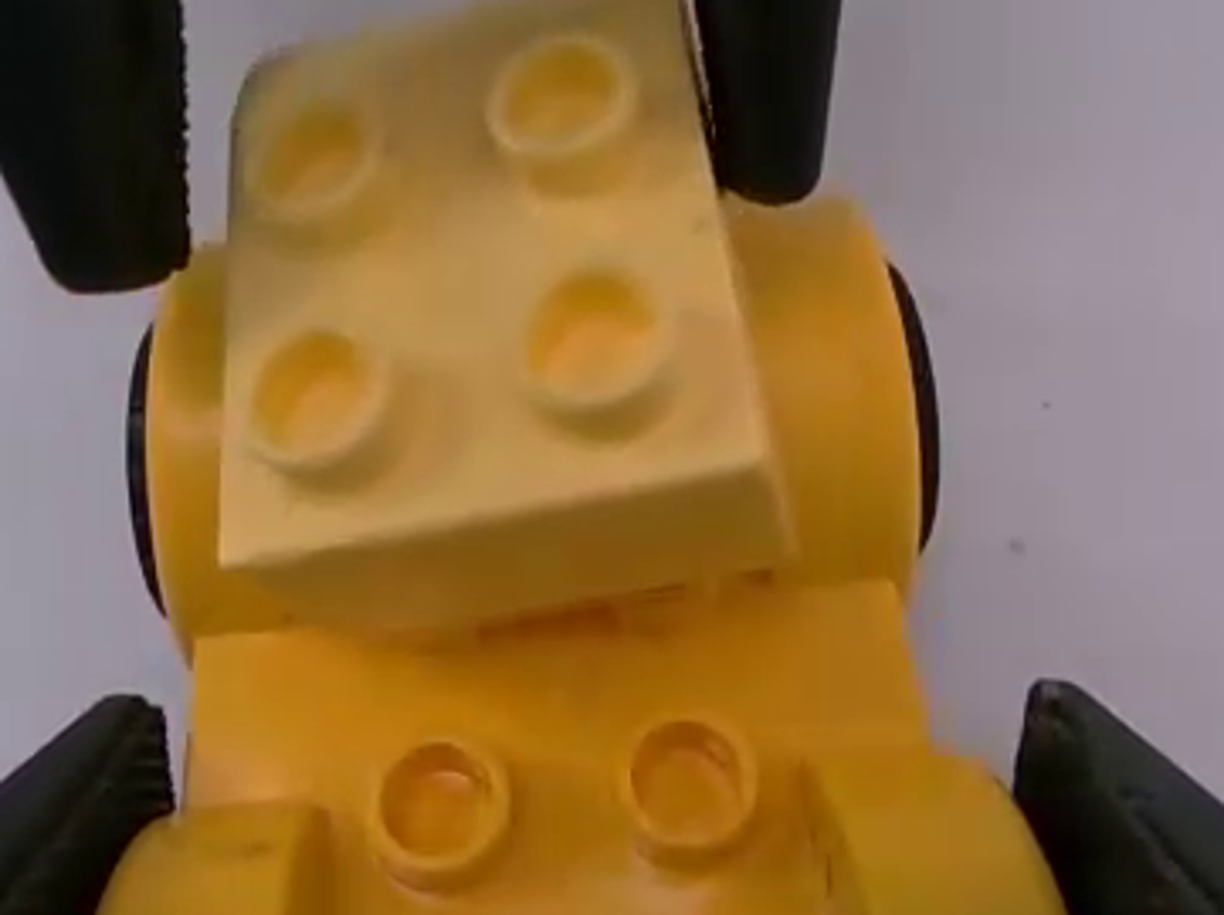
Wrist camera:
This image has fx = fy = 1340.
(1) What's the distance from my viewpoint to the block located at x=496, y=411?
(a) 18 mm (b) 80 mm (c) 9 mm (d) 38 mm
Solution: b
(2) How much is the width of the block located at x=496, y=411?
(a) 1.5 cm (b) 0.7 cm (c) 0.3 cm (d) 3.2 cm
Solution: d
